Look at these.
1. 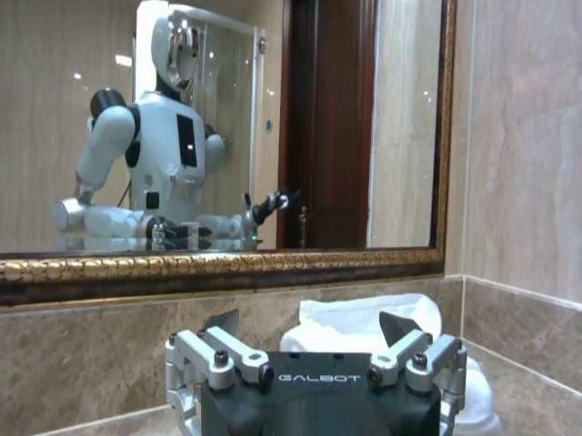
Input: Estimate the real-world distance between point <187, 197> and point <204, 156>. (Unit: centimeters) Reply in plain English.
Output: approx 12.7 cm
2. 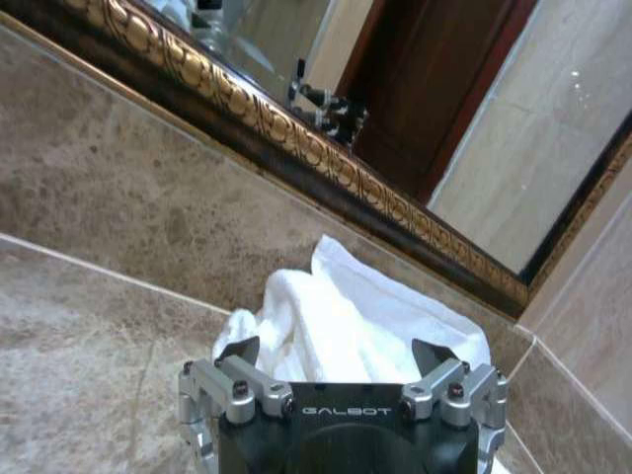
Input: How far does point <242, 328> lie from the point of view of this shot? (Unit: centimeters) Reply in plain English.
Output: I'd say 27.8 cm.
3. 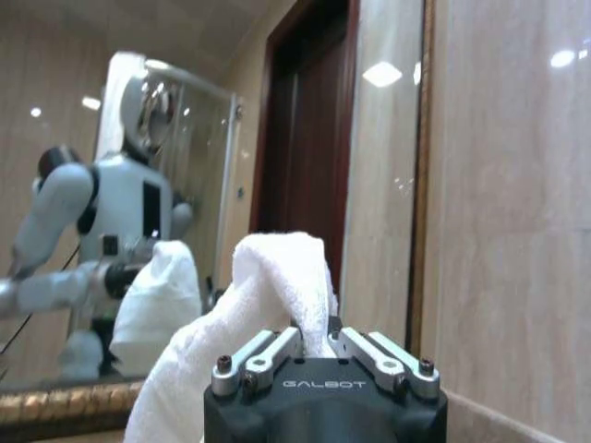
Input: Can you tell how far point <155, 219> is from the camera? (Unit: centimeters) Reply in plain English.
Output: It's roughly 90.7 cm from the lens.
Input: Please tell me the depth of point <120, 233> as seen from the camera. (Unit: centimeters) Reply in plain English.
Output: That's 83.6 cm.
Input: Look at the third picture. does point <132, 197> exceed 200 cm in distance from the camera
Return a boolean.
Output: False
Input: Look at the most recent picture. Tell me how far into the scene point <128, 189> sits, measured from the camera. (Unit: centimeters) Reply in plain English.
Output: The depth is 85.9 cm.
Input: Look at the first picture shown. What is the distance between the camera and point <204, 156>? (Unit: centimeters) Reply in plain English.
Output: Estimated at 101.7 cm.
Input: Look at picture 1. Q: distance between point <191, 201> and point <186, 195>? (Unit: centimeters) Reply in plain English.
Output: It comes to 2.3 cm.
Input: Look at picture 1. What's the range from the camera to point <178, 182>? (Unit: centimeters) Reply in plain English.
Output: I'd estimate 90.8 cm.
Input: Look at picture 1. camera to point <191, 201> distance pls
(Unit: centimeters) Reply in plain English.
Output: I'd estimate 98.1 cm.
